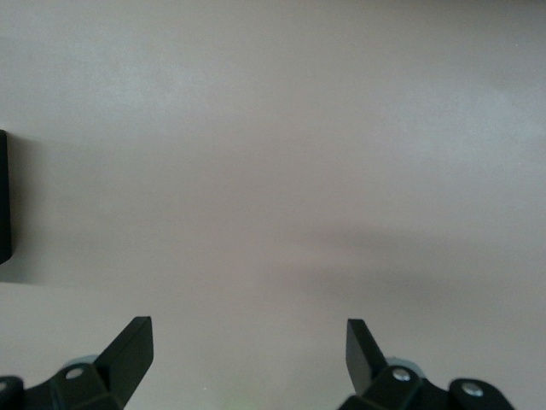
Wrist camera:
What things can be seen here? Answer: Two black gripper fingers, a partly visible dark object and a plain pale surface are in view.
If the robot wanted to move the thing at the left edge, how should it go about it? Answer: Bring it fully into view first.
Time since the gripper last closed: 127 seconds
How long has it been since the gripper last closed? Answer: It has been 127 seconds since the gripper last closed.
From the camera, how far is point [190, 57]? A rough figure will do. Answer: 0.53 m
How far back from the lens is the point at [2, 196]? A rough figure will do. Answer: 0.53 m
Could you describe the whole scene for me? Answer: The camera looks at a plain, pale grey surface with soft shadows and faint glare on it. Two black gripper fingers with silver screws reach in from the bottom corners. Part of a dark object with a straight side pokes in at the left edge.
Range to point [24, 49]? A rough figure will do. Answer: 0.52 m
